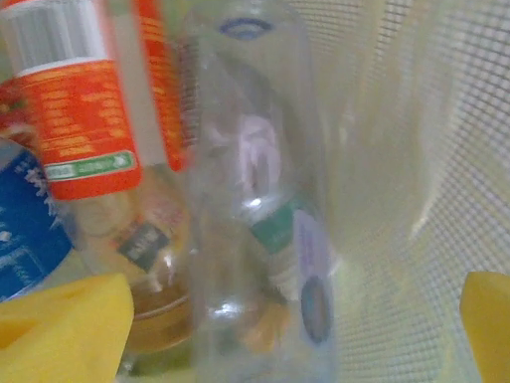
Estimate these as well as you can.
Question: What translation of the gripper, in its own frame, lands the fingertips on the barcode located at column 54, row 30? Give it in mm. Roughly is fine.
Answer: 84 to the left, 49 up, 71 forward

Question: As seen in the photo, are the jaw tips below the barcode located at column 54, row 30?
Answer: yes

